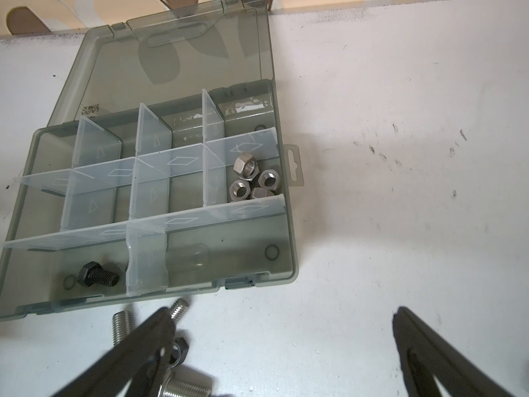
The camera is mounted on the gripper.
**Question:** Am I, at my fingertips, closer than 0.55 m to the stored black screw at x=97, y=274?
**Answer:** yep

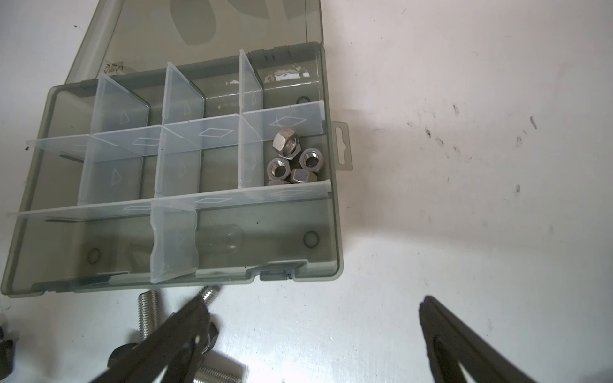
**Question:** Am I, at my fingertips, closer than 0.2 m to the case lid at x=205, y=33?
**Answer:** nope

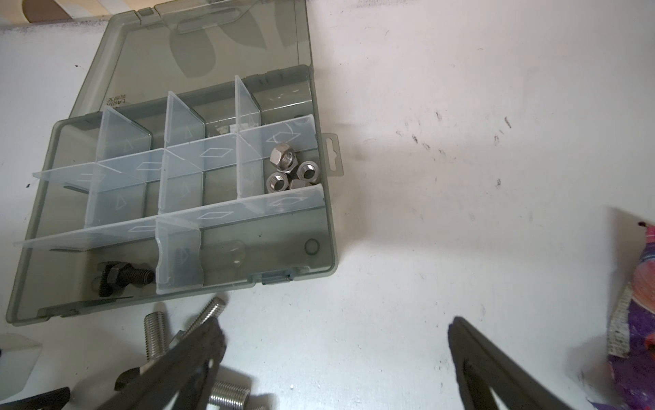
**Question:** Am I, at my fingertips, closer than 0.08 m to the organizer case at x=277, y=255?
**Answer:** nope

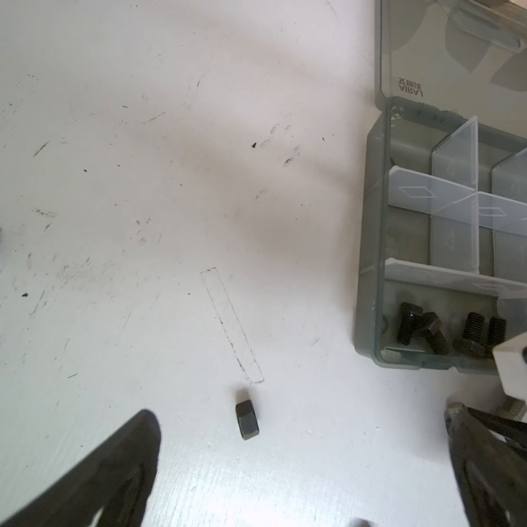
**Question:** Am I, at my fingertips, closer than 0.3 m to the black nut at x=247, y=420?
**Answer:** yep

